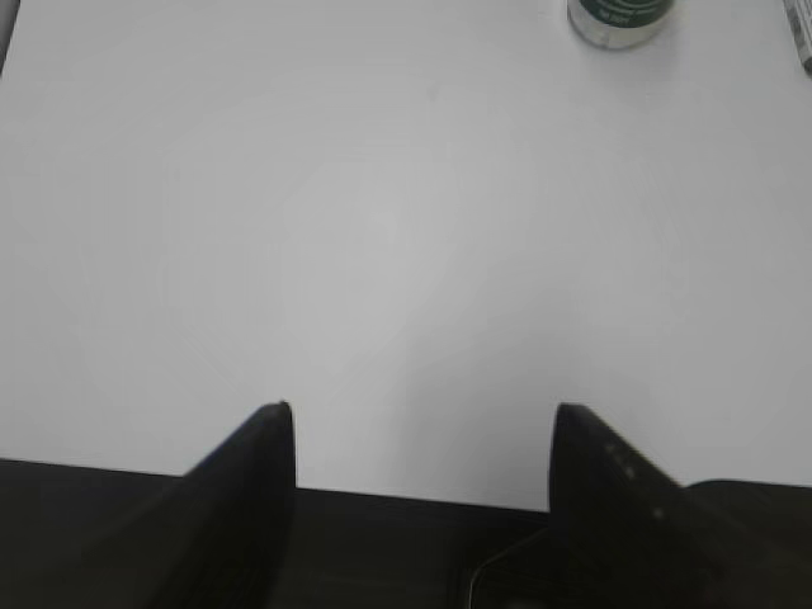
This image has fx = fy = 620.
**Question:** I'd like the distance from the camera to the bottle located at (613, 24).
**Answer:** The depth is 354mm.

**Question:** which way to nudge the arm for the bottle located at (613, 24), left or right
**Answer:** My answer: right.

